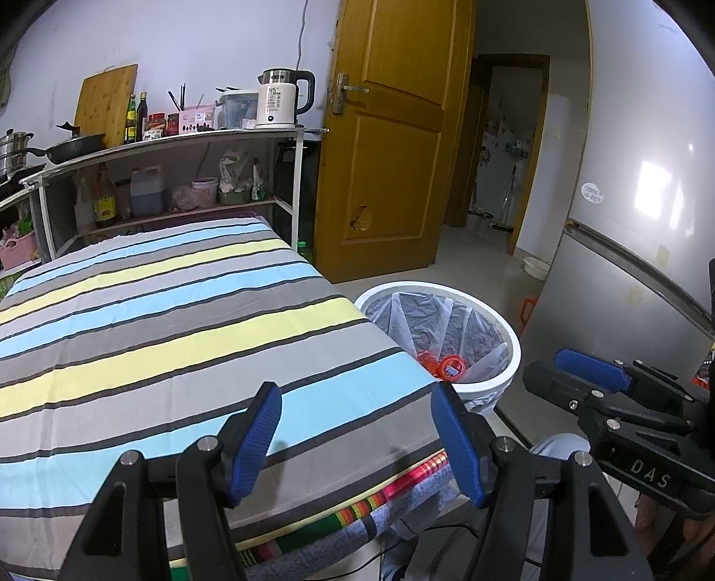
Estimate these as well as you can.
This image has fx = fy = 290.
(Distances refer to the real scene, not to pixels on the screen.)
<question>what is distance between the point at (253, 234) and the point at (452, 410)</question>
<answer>Around 46.9 centimeters.</answer>
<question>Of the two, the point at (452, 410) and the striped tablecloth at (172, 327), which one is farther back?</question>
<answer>The striped tablecloth at (172, 327).</answer>
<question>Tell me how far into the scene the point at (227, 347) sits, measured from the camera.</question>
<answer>Around 23.0 centimeters.</answer>
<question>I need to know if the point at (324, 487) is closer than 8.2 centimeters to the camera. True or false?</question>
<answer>False.</answer>
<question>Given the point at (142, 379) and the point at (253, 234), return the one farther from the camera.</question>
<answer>The point at (253, 234).</answer>
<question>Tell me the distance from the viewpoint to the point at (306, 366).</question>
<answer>Around 22.4 centimeters.</answer>
